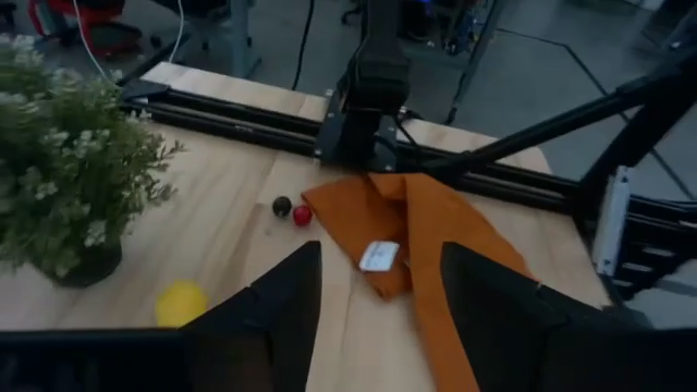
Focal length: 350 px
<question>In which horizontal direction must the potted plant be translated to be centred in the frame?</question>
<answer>right</answer>
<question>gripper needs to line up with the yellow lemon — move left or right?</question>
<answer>left</answer>
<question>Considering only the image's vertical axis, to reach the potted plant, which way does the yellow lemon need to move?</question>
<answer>up</answer>
